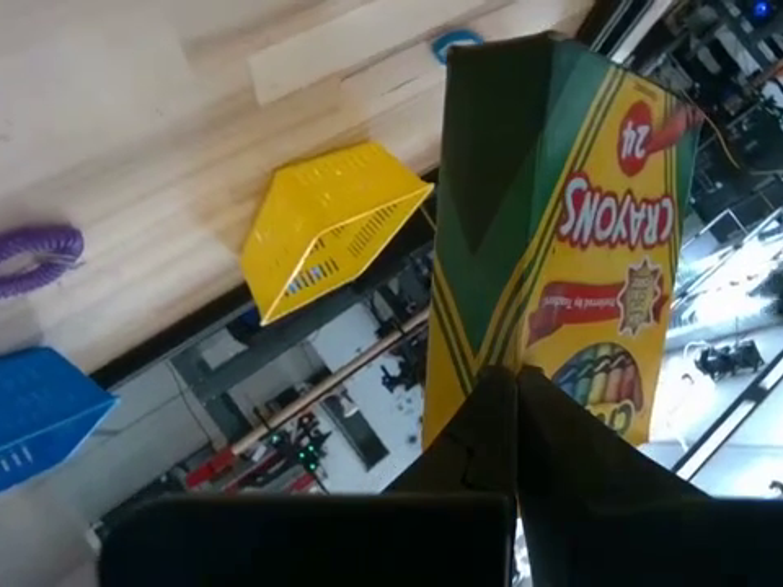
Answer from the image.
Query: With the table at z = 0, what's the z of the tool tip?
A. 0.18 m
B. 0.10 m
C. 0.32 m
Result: A
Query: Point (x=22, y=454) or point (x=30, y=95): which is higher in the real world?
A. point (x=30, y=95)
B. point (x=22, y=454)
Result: B
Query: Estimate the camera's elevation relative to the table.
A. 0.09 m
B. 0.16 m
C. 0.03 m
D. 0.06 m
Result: B
